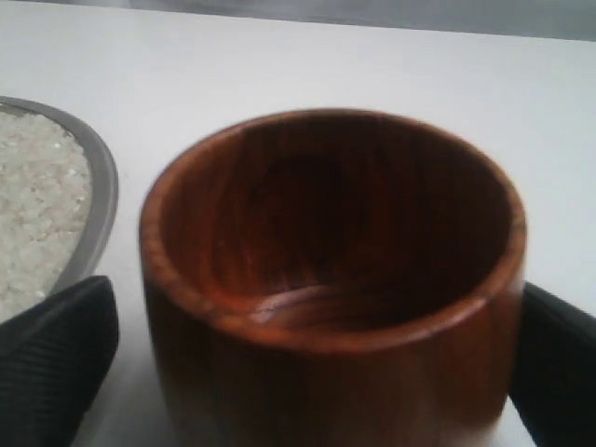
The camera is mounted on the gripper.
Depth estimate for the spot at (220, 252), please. 11.4 cm
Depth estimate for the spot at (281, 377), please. 6.1 cm
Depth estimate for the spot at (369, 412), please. 6.3 cm
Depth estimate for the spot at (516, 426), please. 12.7 cm
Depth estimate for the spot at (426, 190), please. 10.5 cm
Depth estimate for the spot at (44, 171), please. 17.6 cm
